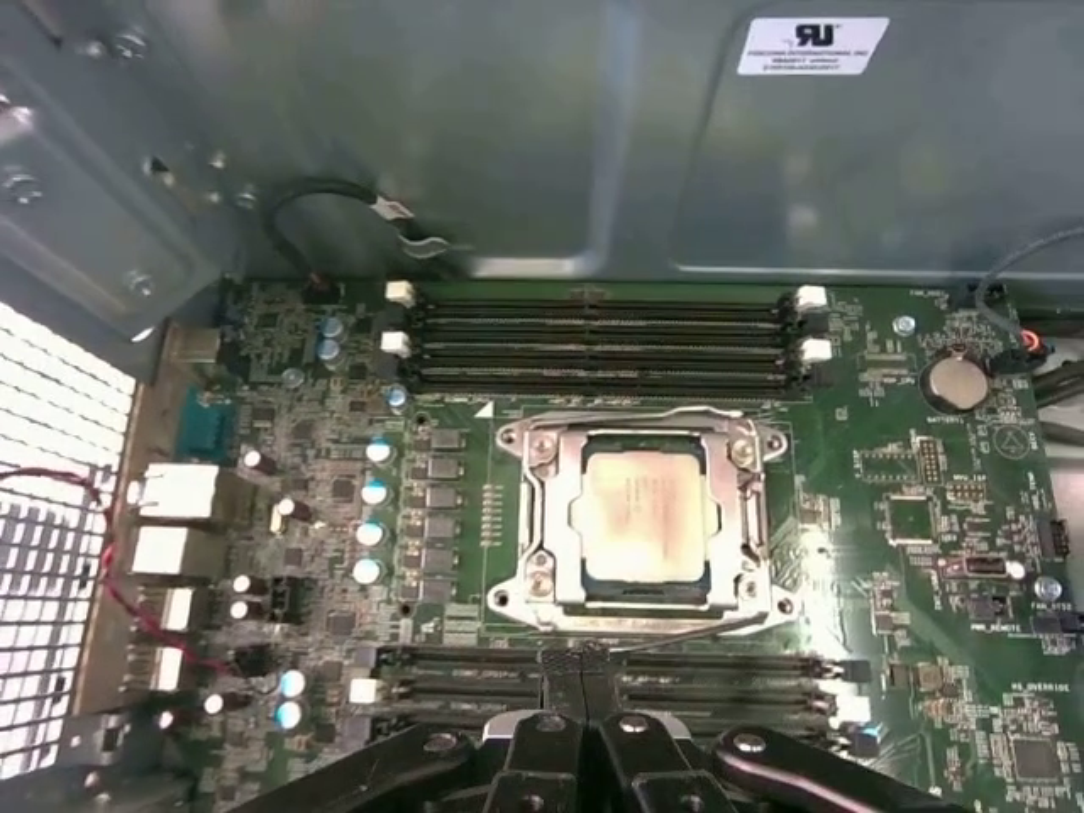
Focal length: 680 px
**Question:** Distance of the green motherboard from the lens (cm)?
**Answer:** The depth is 23.7 centimeters.

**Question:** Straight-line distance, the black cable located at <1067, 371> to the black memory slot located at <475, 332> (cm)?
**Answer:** About 22.5 centimeters.

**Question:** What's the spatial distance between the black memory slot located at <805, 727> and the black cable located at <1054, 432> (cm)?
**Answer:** roughly 15.1 centimeters

